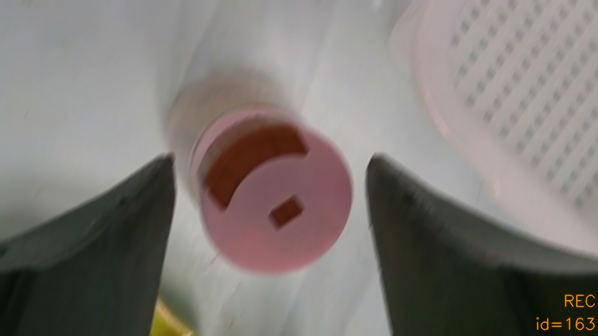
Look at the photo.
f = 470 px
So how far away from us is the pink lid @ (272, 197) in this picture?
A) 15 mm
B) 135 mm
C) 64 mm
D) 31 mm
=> B)
